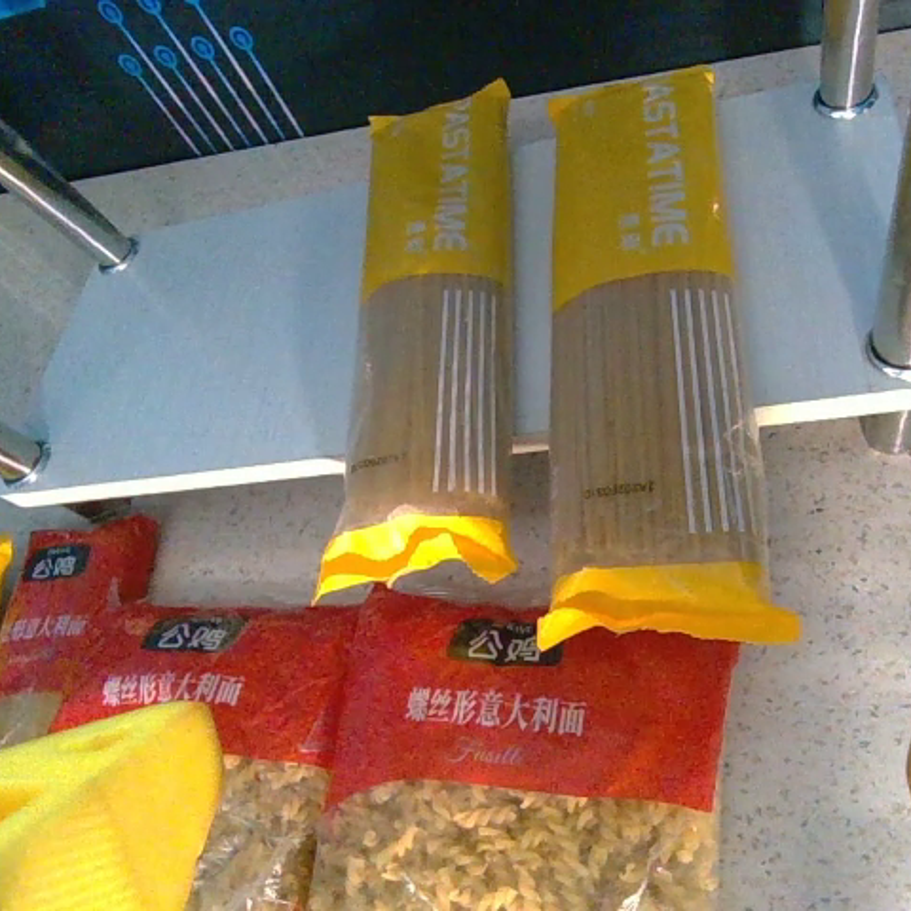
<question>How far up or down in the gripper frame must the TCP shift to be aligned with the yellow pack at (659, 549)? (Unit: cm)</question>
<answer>The gripper's vertical error to the yellow pack at (659, 549), expressed in its own frame, is 6.7 centimetres down.</answer>
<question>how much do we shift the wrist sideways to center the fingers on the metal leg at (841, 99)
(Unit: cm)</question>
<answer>With respect to the gripper tips, the lateral displacement of the metal leg at (841, 99) is 13.9 centimetres right.</answer>
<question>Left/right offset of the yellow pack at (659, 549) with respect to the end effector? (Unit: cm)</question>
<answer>The lateral shift required before the jaws line up with the yellow pack at (659, 549) is 3.5 centimetres right.</answer>
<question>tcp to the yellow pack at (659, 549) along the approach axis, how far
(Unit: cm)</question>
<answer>The fingertips would draw level with the yellow pack at (659, 549) after a forward move of 14.7 centimetres.</answer>
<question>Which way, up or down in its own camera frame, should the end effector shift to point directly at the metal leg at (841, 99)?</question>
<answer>In the wrist camera image, pointing straight at the metal leg at (841, 99) requires the gripper to move up.</answer>
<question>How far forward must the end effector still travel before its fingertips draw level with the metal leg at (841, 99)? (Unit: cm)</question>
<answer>Along the tool axis, the metal leg at (841, 99) sits beyond the tool tip by 33.5 centimetres.</answer>
